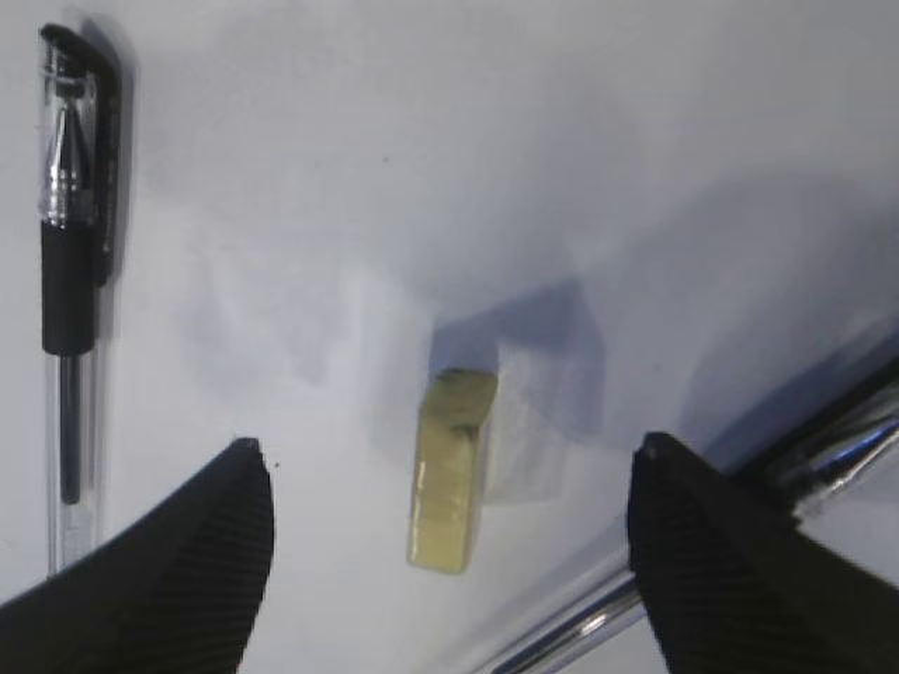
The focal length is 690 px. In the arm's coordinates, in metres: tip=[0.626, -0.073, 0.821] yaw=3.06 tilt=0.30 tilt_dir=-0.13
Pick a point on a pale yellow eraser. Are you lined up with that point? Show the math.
Pale yellow eraser: at (460, 396)
Where the gripper would land: (446, 452)
Gap right in the picture ≈ 0.000 m
Gap up in the picture ≈ 0.005 m
Picture right, in the arm's axes = (cos(yaw), sin(yaw)) = (cos(3.06), sin(3.06)) = (-0.997, 0.082)
Picture up, in the arm's axes = (-sin(yaw), cos(yaw)) = (-0.082, -0.997)
Move = gap right * picture right + gap up * picture up = 0.000 * (-0.997, 0.082) + 0.005 * (-0.082, -0.997) = (0.000, -0.005) m
New position = tip + move = (0.626, -0.073) + (0.000, -0.005) = (0.626, -0.078) m
Length of the move = sqrt(0.000^2 + (-0.005)^2) = 0.005 m
Lined up (within 0.02 m)? 0.005 < 0.02, so yes
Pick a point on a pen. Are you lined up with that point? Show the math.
Pen: at (79, 101)
Where the gripper would land: (446, 452)
Gap right in the picture ≈ -0.080 m
Gap up in the picture ≈ 0.055 m
Picture right, in the arm's axes = (cos(yaw), sin(yaw)) = (cos(3.06), sin(3.06)) = (-0.997, 0.082)
Picture up, in the arm's axes = (-sin(yaw), cos(yaw)) = (-0.082, -0.997)
Move = gap right * picture right + gap up * picture up = -0.080 * (-0.997, 0.082) + 0.055 * (-0.082, -0.997) = (0.075, -0.061) m
New position = tip + move = (0.626, -0.073) + (0.075, -0.061) = (0.701, -0.134) m
Length of the move = sqrt(0.075^2 + (-0.061)^2) = 0.097 m
Lined up (within 0.02 m)? 0.097 >= 0.02, so no
